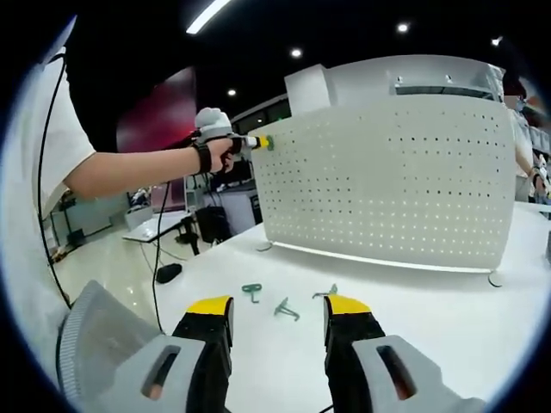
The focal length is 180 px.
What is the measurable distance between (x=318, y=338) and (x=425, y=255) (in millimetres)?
289

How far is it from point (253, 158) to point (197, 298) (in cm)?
42.2

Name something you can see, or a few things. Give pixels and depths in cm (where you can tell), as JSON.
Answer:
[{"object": "green hook", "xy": [269, 143], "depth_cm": 47.7}, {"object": "white table", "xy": [430, 301]}, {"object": "plate", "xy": [387, 172], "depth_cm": 31.3}]

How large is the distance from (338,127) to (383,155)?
113 millimetres

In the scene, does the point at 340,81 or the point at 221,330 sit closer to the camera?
the point at 221,330

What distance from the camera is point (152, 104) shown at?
1.866 feet

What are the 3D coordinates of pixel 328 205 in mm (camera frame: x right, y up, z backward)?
(121, 18, -428)

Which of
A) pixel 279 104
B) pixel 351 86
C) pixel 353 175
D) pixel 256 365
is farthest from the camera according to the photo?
pixel 279 104

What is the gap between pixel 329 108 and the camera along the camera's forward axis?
34.4cm

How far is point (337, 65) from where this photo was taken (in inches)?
83.59

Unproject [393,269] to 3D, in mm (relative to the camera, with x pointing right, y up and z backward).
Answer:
(262, -130, -338)

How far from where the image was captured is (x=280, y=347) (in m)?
0.223

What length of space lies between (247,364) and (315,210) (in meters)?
0.375

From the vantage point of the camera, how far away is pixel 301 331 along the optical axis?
0.248 meters

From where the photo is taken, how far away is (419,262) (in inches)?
12.15

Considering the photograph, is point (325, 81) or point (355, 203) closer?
point (355, 203)

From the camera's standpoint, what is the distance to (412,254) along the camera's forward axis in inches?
12.48

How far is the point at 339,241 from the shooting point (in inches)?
17.21
